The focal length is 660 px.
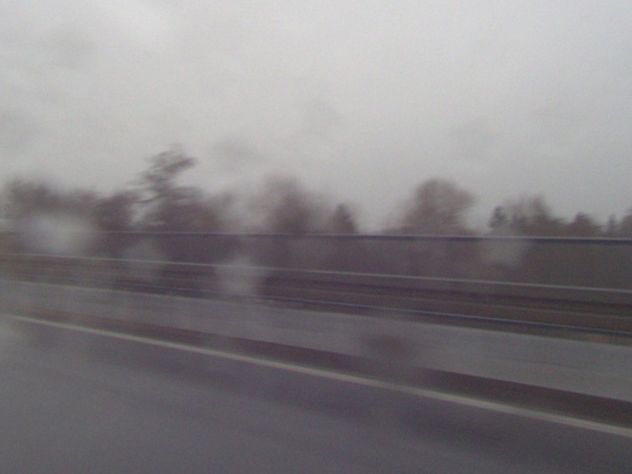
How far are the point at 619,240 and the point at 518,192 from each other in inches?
42.8

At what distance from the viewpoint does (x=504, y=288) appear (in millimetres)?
5694

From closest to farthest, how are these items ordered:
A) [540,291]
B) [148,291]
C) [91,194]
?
1. [540,291]
2. [148,291]
3. [91,194]

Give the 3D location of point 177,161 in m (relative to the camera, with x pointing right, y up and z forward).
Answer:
(-8.06, 4.29, 37.69)

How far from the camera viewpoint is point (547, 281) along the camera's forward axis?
544 centimetres

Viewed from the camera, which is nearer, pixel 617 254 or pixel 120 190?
pixel 617 254

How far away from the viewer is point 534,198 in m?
6.70

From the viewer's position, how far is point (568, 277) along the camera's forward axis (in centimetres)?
645

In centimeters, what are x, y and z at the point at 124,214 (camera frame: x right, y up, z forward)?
(-950, 110, 3211)

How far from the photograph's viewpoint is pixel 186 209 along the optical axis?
38.2 m

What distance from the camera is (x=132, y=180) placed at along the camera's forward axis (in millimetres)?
35967

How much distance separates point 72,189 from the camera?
6286 centimetres

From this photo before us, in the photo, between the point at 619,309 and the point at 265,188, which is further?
the point at 265,188

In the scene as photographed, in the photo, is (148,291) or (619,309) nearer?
(619,309)

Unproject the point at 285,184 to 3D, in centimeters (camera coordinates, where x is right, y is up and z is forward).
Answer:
(-171, 279, 3542)

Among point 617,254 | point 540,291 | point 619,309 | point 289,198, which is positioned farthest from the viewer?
point 289,198

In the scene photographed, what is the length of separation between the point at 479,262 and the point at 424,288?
0.88 meters

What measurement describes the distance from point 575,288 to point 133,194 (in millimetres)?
29051

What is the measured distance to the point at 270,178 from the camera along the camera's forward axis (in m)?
36.1

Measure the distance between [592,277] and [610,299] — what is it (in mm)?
1282

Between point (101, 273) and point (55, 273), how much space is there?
1.15 metres

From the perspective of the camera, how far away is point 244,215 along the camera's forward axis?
34403 millimetres

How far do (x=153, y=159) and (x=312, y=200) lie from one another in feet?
31.3
